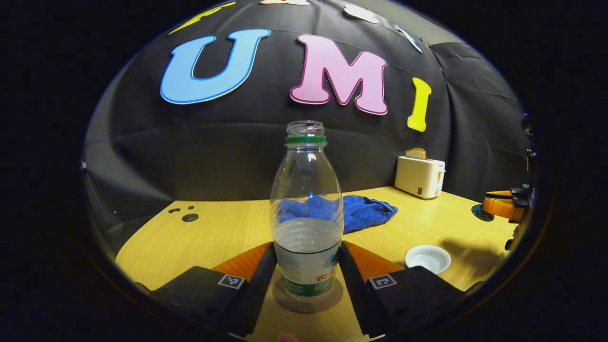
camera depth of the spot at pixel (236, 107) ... 33 cm
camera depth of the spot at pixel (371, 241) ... 27 cm
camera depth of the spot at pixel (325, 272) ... 11 cm
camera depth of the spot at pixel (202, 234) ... 27 cm
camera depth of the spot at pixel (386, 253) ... 22 cm
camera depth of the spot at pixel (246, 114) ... 34 cm
